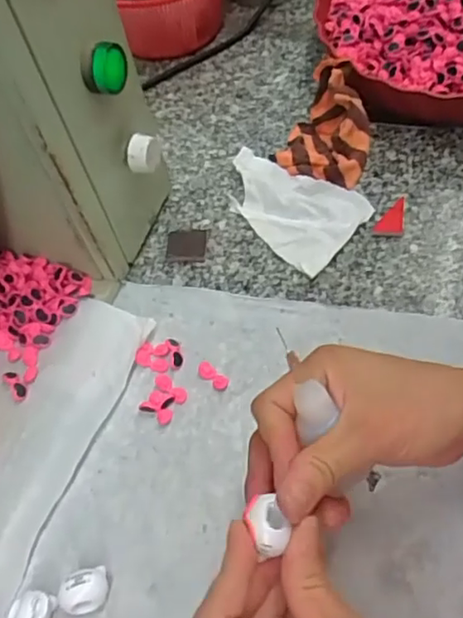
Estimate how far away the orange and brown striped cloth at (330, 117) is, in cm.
48.0
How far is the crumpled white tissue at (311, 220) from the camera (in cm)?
46.7
